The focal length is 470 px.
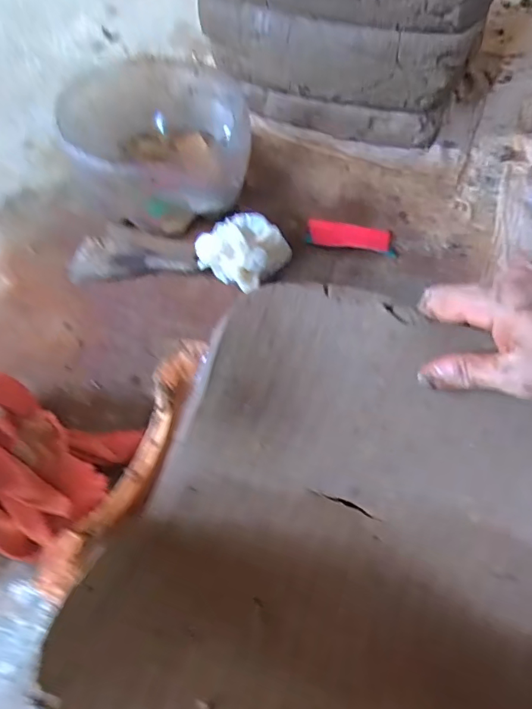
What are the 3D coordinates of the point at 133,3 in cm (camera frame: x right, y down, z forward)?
(-28.4, -75.1, 101.6)

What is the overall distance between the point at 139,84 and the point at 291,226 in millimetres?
312

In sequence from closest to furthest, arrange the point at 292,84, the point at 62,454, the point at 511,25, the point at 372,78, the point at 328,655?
the point at 328,655 → the point at 62,454 → the point at 372,78 → the point at 292,84 → the point at 511,25

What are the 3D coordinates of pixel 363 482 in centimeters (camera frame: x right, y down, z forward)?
(7.7, 10.1, 37.4)

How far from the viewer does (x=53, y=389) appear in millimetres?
533

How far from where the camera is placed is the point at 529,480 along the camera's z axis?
33.8 centimetres

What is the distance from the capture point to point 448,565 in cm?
36.2

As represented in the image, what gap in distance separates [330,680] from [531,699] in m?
0.147

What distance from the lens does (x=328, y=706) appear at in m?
0.260

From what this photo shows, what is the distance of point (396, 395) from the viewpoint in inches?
13.77

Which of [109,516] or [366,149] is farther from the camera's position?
[366,149]

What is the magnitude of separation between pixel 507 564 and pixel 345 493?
12.8 centimetres

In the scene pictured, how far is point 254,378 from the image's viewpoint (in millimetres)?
359

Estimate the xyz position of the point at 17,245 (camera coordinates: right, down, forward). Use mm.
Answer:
(-341, -150, 651)

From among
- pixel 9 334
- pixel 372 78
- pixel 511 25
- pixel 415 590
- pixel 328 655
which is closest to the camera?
pixel 328 655

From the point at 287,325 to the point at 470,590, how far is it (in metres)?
0.241

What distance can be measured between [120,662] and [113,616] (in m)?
0.030

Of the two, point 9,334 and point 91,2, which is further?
point 91,2

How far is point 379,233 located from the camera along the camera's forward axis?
0.650 metres

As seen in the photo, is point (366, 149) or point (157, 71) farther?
point (366, 149)

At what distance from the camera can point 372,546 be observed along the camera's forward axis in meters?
0.370

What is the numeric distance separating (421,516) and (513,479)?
0.073 metres

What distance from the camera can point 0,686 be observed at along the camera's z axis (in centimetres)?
39.5
